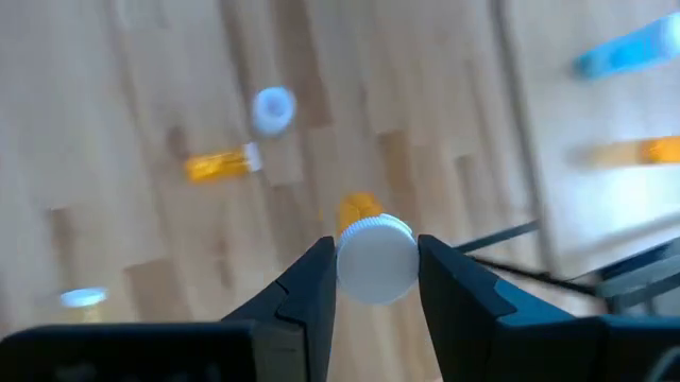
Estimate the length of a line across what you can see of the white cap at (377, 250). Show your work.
Physical size ≈ 2.7 cm
Edges: (377, 216), (377, 304)
Size in pixels = 304 − 216 = 88 px
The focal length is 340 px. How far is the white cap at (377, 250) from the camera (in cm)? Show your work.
Depth = focal length × physical size ÷ size in pixels = 340 × 2.7 ÷ 88 = 10.4 cm
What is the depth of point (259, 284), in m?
0.34
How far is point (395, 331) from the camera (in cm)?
38.0
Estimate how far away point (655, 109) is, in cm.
50.7
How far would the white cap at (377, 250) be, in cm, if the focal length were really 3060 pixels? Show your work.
Depth = focal length × physical size ÷ size in pixels = 3060 × 2.7 ÷ 88 = 93.9 cm
